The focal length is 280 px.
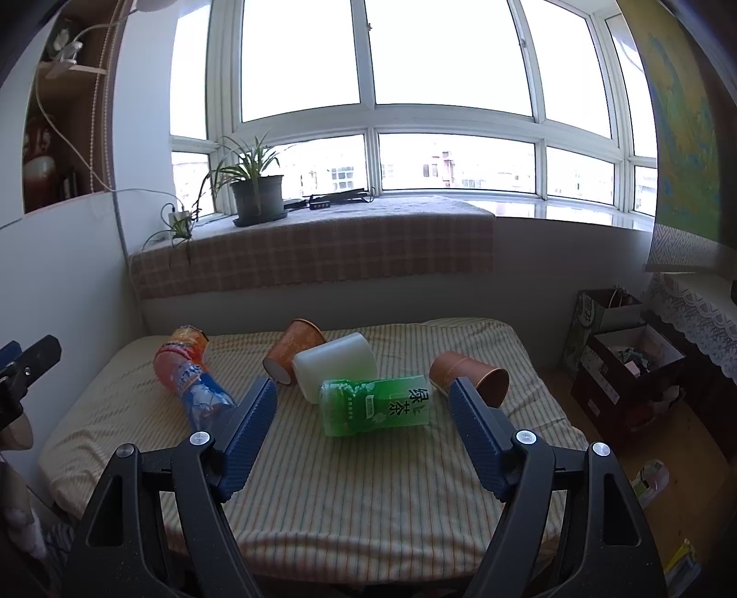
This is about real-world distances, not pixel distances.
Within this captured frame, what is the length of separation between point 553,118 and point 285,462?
1792mm

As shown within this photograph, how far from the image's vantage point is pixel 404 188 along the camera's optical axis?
126.2 centimetres

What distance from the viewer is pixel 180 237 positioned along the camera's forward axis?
1.749ft

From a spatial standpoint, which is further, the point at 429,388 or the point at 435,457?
the point at 429,388

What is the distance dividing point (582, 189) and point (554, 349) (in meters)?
1.21

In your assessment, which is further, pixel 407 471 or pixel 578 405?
pixel 578 405

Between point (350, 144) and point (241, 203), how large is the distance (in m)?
0.77

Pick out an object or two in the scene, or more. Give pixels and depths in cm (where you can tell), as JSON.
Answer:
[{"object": "checked window ledge", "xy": [313, 248]}, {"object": "potted plant", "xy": [256, 193], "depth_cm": 61.6}, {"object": "orange paper cup", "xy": [292, 349]}, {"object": "white cup", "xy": [336, 365], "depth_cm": 33.9}, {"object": "striped cloth table", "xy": [368, 496], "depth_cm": 23.1}, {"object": "green cup", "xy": [376, 406], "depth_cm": 28.0}]

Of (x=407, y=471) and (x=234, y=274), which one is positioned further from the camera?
(x=234, y=274)

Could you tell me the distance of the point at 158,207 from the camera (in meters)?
0.69

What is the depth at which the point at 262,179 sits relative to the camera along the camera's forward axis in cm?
61.3

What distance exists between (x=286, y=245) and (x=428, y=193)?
2.920 ft

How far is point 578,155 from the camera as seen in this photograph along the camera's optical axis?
1.11m

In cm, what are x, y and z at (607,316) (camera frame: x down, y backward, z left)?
(2.7, -51.5, -61.2)

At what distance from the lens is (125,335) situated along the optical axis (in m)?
0.57

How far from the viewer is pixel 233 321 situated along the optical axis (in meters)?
0.64

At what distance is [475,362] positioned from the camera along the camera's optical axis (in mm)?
308

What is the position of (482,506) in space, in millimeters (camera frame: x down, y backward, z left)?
(189, -199, -112)
